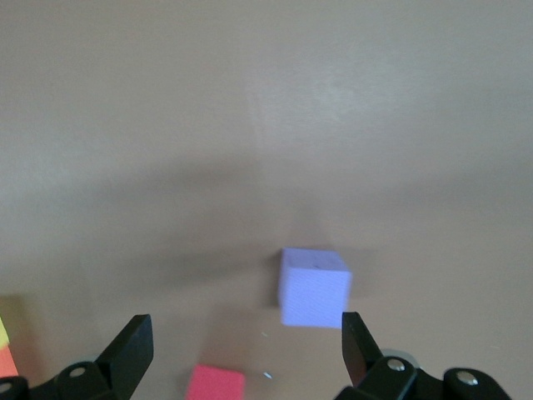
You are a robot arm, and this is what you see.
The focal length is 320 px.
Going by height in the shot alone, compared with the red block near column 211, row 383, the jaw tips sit higher.
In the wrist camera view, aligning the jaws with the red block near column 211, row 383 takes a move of 5 centimetres to the left and 17 centimetres down.
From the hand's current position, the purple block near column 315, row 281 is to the right.
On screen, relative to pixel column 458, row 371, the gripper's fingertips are higher.
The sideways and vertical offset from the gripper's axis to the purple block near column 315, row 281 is 6 centimetres to the right and 3 centimetres down.
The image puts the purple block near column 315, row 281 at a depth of 31 centimetres.
